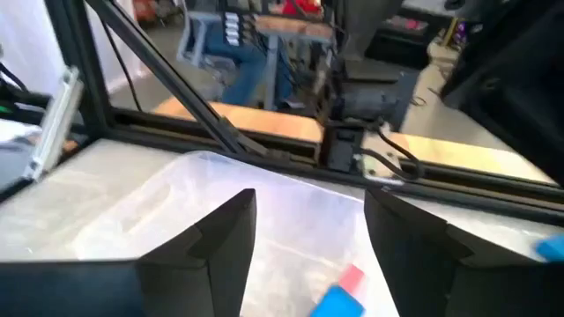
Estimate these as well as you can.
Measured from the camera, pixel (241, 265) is 8cm away.
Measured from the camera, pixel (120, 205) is 22cm away.
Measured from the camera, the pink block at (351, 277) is 25cm away.
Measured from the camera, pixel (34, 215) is 30cm away.
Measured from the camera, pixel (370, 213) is 10cm away.
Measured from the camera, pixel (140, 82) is 233cm away.
